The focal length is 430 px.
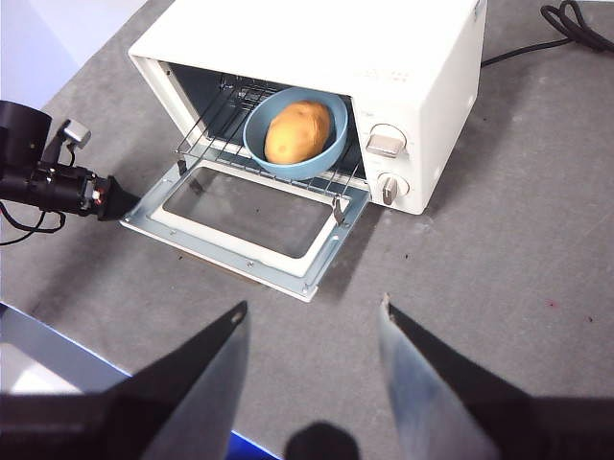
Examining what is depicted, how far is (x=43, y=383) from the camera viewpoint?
52.8 cm

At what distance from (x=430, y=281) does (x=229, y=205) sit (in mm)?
300

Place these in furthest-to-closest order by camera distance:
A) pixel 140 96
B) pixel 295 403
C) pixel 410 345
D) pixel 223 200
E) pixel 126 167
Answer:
pixel 140 96
pixel 126 167
pixel 223 200
pixel 295 403
pixel 410 345

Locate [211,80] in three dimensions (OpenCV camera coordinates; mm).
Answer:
(-136, -195, 571)

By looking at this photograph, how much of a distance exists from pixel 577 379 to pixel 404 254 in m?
0.212

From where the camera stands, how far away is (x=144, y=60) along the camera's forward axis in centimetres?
51.0

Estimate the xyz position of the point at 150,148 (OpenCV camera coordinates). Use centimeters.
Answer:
(-27.5, -13.5, 72.5)

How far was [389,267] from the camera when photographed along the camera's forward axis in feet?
1.698

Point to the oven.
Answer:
(317, 97)

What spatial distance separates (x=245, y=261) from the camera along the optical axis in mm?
512

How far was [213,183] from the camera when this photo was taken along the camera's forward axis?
653 mm

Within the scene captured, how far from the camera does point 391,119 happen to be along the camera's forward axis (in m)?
0.399

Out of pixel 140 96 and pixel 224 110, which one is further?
pixel 140 96

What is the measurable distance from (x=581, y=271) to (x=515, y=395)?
0.463 m

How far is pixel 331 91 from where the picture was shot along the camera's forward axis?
407mm

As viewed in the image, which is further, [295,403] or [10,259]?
[10,259]

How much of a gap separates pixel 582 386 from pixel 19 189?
619 mm

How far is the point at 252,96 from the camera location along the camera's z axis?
575mm
